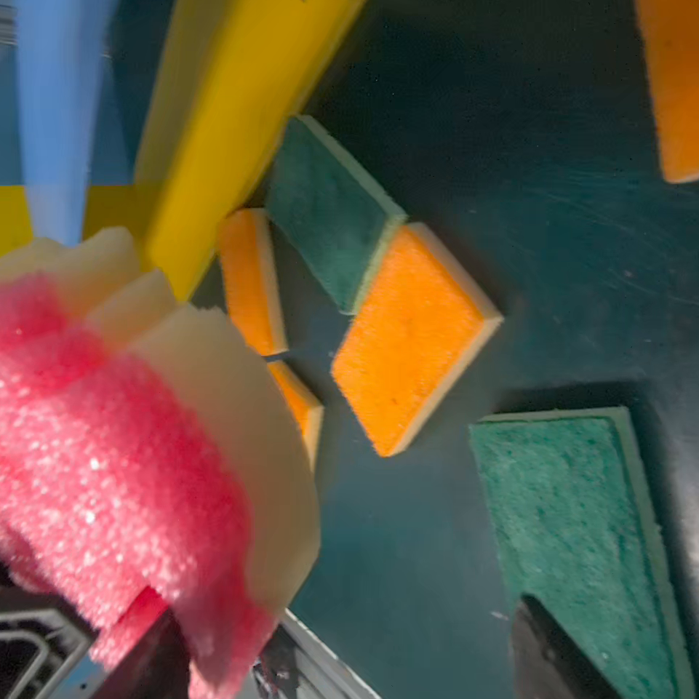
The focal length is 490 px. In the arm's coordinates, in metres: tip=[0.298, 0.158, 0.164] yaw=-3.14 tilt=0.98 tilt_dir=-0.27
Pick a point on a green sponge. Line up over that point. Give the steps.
Green sponge: pixel (581, 550)
Going straight down, the gripper lands at: (676, 426)
Gap right in the image ≈ -0.020 m
Gap up in the image ≈ -0.053 m
Image right, in the arm's axes = (cos(yaw), sin(yaw)) = (cos(-3.14), sin(-3.14)) = (-1.000, -0.002)
Image up, in the arm's axes = (-sin(yaw), cos(yaw)) = (0.002, -1.000)
Move = gap right × image right + gap up × image up = -0.020 × (-1.000, -0.002) + (-0.053) × (0.002, -1.000) = (0.020, 0.053) m
Target = tip + move = (0.298, 0.158) + (0.020, 0.053) = (0.318, 0.211) m
Distance to move = √(0.020² + 0.053²) = 0.057 m
Lined up already (within 0.02 m)? 0.057 ≥ 0.02, so no
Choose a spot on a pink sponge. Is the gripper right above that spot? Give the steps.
Pink sponge: pixel (92, 481)
Going straight down, the gripper lands at: (676, 426)
Gap right in the image ≈ -0.026 m
Gap up in the image ≈ 0.029 m, after correcting for the viewing angle (in raw pixels, the point is below the landing spot)
Image right, in the arm's axes = (cos(yaw), sin(yaw)) = (cos(-3.14), sin(-3.14)) = (-1.000, -0.002)
Image up, in the arm's axes = (-sin(yaw), cos(yaw)) = (0.002, -1.000)
Move = gap right × image right + gap up × image up = -0.026 × (-1.000, -0.002) + 0.029 × (0.002, -1.000) = (0.026, -0.029) m
Target = tip + move = (0.298, 0.158) + (0.026, -0.029) = (0.324, 0.129) m
Distance to move = √(0.026² + (-0.029)²) = 0.039 m
Lined up (within 0.02 m)? 0.039 ≥ 0.02, so no
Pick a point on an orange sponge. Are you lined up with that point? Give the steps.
Orange sponge: pixel (426, 320)
Going straight down, the gripper lands at: (676, 426)
Gap right in the image ≈ -0.110 m
Gap up in the image ≈ 0.023 m
Image right, in the arm's axes = (cos(yaw), sin(yaw)) = (cos(-3.14), sin(-3.14)) = (-1.000, -0.002)
Image up, in the arm's axes = (-sin(yaw), cos(yaw)) = (0.002, -1.000)
Move = gap right × image right + gap up × image up = -0.110 × (-1.000, -0.002) + 0.023 × (0.002, -1.000) = (0.110, -0.023) m
Target = tip + move = (0.298, 0.158) + (0.110, -0.023) = (0.408, 0.135) m
Distance to move = √(0.110² + (-0.023)²) = 0.112 m
Lined up (within 0.02 m)? 0.112 ≥ 0.02, so no
